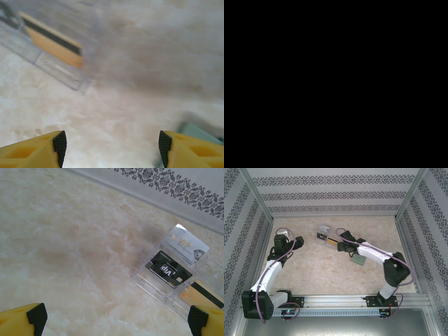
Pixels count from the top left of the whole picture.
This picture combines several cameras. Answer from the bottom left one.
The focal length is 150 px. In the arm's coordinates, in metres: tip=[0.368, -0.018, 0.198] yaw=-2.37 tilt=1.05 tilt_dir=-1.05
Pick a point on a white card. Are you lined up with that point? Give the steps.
White card: at (185, 244)
Spot straight below the gripper: (72, 331)
Error right in the image ≈ 0.194 m
Error up in the image ≈ 0.167 m
Image right, in the arm's axes = (cos(yaw), sin(yaw)) = (cos(-2.37), sin(-2.37)) = (-0.717, -0.697)
Image up, in the arm's axes = (-sin(yaw), cos(yaw)) = (0.697, -0.717)
Move = error right × image right + error up × image up = 0.194 × (-0.717, -0.697) + 0.167 × (0.697, -0.717) = (-0.023, -0.255) m
Goal = tip + move = (0.368, -0.018) + (-0.023, -0.255) = (0.345, -0.273) m
Distance to move = √((-0.023)² + (-0.255)²) = 0.256 m
Lined up (within 0.02 m)? 0.256 ≥ 0.02, so no
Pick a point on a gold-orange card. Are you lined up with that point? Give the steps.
Gold-orange card: at (204, 296)
Spot straight below the gripper: (72, 331)
Error right in the image ≈ 0.256 m
Error up in the image ≈ 0.074 m
Image right, in the arm's axes = (cos(yaw), sin(yaw)) = (cos(-2.37), sin(-2.37)) = (-0.717, -0.697)
Image up, in the arm's axes = (-sin(yaw), cos(yaw)) = (0.697, -0.717)
Move = error right × image right + error up × image up = 0.256 × (-0.717, -0.697) + 0.074 × (0.697, -0.717) = (-0.132, -0.231) m
Goal = tip + move = (0.368, -0.018) + (-0.132, -0.231) = (0.236, -0.249) m
Distance to move = √((-0.132)² + (-0.231)²) = 0.266 m
Lined up (within 0.02 m)? 0.266 ≥ 0.02, so no
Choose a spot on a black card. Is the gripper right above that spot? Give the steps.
Black card: at (168, 269)
Spot straight below the gripper: (72, 331)
Error right in the image ≈ 0.174 m
Error up in the image ≈ 0.123 m
Image right, in the arm's axes = (cos(yaw), sin(yaw)) = (cos(-2.37), sin(-2.37)) = (-0.717, -0.697)
Image up, in the arm's axes = (-sin(yaw), cos(yaw)) = (0.697, -0.717)
Move = error right × image right + error up × image up = 0.174 × (-0.717, -0.697) + 0.123 × (0.697, -0.717) = (-0.039, -0.209) m
Goal = tip + move = (0.368, -0.018) + (-0.039, -0.209) = (0.329, -0.227) m
Distance to move = √((-0.039)² + (-0.209)²) = 0.213 m
Lined up (within 0.02 m)? 0.213 ≥ 0.02, so no
